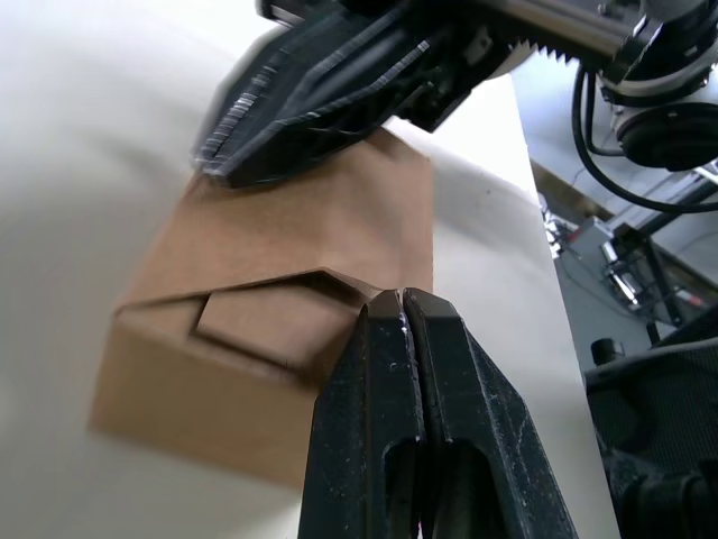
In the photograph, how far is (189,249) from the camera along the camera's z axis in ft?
0.284

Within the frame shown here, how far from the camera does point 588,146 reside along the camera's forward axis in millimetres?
260

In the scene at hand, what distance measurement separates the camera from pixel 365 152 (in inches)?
5.32

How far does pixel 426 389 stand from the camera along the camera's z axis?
0.064 meters

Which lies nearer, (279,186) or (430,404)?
(430,404)

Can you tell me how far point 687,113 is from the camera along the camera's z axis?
22.4 cm

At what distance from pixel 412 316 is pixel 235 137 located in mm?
51

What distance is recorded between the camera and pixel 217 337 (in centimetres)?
8.0

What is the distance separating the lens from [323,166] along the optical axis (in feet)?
0.394

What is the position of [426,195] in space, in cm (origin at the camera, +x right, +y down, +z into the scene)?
(2.2, -2.4, 14.3)

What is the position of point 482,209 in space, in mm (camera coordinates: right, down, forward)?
(80, -38, 285)

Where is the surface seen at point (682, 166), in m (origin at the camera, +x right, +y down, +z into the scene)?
(0.180, -0.057, 0.242)

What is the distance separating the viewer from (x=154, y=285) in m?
0.079

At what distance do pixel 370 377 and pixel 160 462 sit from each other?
7.3cm

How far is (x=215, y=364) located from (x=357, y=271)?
3.6cm

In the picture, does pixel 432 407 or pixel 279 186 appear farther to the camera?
pixel 279 186

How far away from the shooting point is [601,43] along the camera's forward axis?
10.0 cm

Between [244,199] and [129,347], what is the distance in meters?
0.041

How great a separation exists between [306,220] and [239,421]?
4.7 centimetres

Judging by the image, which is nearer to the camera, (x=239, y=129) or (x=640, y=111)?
(x=239, y=129)

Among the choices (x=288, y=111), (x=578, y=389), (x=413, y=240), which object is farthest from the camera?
(x=578, y=389)

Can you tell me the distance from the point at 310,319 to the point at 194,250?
0.027 meters

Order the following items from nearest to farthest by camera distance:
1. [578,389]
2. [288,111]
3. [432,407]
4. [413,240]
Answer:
[432,407]
[288,111]
[413,240]
[578,389]
